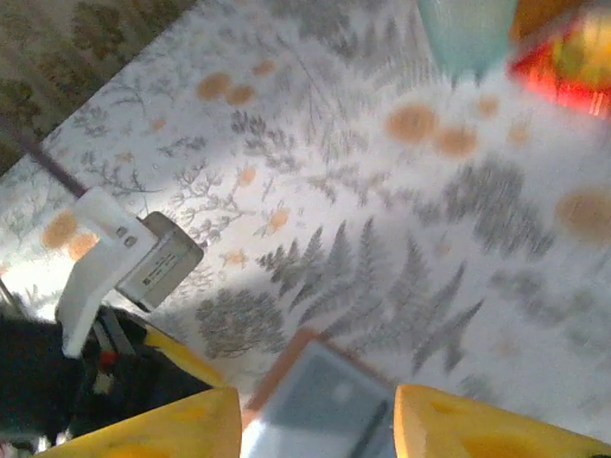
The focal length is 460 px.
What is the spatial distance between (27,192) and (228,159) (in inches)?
9.06

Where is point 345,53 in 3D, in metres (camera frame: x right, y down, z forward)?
(0.038, -0.164, 0.435)

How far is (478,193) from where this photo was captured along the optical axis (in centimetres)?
31.6

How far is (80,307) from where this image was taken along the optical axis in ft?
0.708

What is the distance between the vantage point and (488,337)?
0.267 meters

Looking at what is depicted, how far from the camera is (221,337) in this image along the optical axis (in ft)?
1.055

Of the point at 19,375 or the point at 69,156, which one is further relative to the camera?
the point at 69,156

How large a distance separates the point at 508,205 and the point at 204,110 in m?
0.296

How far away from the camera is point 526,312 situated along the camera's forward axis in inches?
10.51

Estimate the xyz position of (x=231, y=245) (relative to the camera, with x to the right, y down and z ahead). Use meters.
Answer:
(-0.057, 0.012, 0.360)

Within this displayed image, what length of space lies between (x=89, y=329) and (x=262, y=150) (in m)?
0.228

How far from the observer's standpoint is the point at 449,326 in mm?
277

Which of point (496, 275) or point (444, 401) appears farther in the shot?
point (496, 275)

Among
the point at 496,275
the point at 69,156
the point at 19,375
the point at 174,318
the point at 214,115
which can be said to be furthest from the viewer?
the point at 69,156

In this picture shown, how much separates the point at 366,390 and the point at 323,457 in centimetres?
4.3

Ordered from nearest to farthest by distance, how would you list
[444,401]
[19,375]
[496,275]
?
[444,401]
[19,375]
[496,275]

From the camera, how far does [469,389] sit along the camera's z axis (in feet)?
0.838

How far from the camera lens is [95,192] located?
0.223m

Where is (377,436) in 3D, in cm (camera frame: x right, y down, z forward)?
(3.9, 11.2, 24.8)

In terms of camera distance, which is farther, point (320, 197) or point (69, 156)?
point (69, 156)

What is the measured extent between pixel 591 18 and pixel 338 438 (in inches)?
13.41

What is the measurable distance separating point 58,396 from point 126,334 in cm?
5.3

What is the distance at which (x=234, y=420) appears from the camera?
0.287ft
